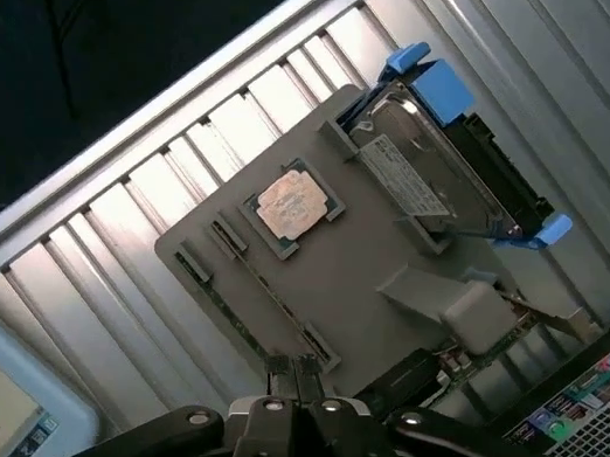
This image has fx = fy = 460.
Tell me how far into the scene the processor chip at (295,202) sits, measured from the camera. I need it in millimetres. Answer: 351
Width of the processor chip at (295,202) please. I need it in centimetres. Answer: 5.0
